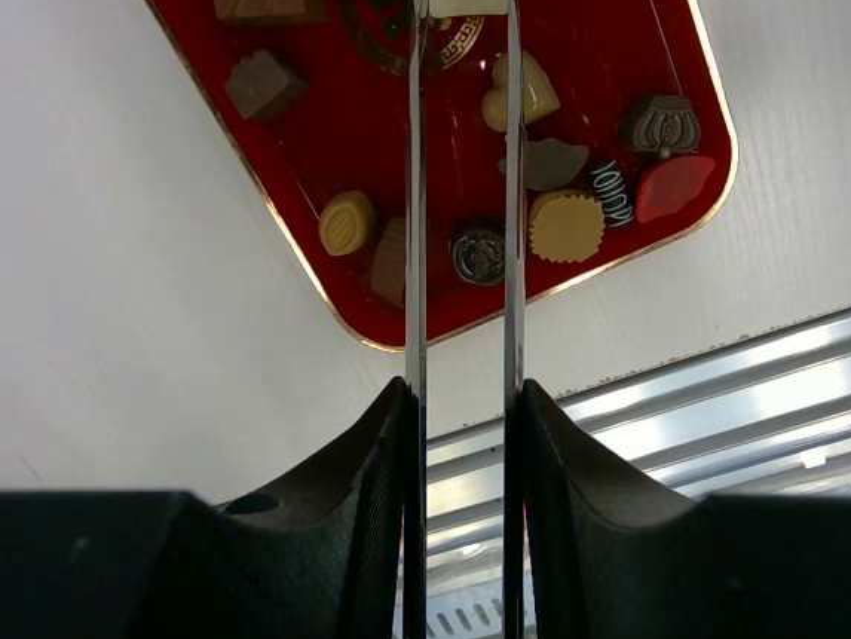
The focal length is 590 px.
**Would the chocolate seen at column 262, row 86 survive a crop that discards everything to the right of the gripper?**
Yes.

**When packing items in order from the camera's right side to its left side, would the gripper be packed before the chocolate seen at column 262, row 86?**
Yes.

**Measured horizontally, which side edge of the photo is a longer distance from the red tray seen at column 615, row 36: left or right?**
Left.

